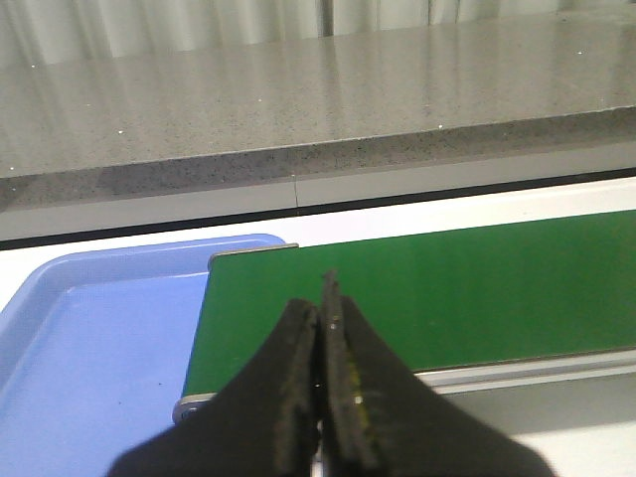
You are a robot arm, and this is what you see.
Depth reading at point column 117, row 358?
429 mm

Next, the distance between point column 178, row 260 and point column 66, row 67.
775 mm

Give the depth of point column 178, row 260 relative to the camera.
520 mm

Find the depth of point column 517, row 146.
585 mm

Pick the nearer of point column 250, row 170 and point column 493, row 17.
Point column 250, row 170

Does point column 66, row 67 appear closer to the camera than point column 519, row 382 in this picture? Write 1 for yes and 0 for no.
0

